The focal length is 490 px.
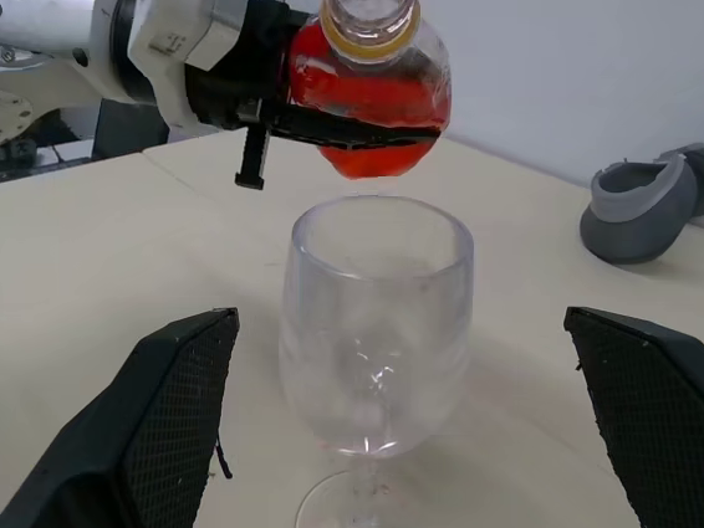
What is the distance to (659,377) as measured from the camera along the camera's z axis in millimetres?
72

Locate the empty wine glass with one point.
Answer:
(378, 352)

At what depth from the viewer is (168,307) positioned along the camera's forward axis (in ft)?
1.28

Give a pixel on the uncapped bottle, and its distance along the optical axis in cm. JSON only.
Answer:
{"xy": [371, 95], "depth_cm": 20.2}

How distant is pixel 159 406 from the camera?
0.213 ft

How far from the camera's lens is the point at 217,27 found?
177mm

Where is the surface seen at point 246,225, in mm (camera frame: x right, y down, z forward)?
(-108, -39, 508)

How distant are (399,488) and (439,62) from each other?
0.710 ft

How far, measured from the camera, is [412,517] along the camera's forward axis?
0.25 metres

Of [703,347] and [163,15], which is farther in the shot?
[163,15]

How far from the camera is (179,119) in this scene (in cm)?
22.5

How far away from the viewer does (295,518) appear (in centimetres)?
25.0

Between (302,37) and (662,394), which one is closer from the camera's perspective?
(662,394)

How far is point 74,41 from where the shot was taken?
8.01 inches

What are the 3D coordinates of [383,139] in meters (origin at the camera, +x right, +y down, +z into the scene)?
(0.015, -0.055, 0.218)

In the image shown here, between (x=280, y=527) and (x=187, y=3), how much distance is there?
0.24m

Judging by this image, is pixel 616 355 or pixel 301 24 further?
pixel 301 24

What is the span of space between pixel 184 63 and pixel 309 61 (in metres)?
0.05
